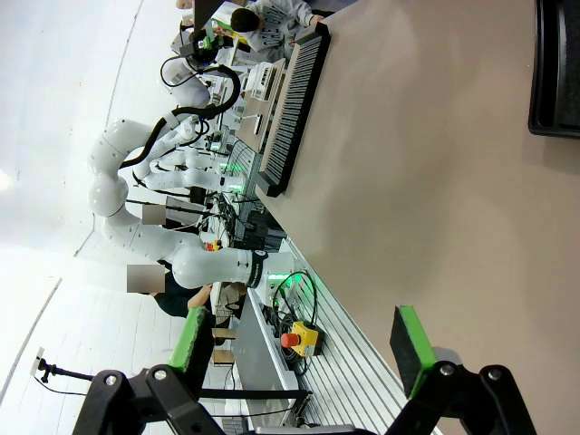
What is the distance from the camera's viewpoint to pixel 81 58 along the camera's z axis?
3592 millimetres

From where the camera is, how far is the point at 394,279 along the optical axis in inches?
16.10

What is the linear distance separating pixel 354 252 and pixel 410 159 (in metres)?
0.173

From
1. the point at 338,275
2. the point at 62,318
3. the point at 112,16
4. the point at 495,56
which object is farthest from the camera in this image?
the point at 112,16

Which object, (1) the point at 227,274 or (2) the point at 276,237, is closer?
(1) the point at 227,274

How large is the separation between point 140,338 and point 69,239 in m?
2.500

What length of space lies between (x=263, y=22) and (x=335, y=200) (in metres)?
2.192

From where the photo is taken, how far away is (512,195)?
260 millimetres

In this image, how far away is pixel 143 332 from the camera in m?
3.184

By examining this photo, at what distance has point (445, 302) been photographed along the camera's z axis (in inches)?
12.58

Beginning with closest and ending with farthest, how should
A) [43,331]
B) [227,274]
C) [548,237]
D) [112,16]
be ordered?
[548,237] < [227,274] < [43,331] < [112,16]

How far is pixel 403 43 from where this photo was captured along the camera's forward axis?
1.501 feet

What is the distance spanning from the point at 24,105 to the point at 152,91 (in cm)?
212.6

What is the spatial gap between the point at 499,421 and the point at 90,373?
3.301 metres

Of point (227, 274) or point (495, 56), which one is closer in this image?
point (495, 56)

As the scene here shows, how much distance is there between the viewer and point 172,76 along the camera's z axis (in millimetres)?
749

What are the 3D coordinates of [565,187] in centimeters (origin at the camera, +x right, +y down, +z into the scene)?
(23.1, -3.1, 20.5)

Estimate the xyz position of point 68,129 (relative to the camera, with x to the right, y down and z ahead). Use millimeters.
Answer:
(-3324, -1412, 3925)

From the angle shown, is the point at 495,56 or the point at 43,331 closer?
the point at 495,56

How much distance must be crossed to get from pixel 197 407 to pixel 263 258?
969mm

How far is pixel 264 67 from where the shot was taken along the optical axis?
2022 mm

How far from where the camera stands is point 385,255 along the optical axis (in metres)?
0.437

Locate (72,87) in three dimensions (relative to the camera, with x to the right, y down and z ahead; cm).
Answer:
(-319.1, -199.2, 371.4)
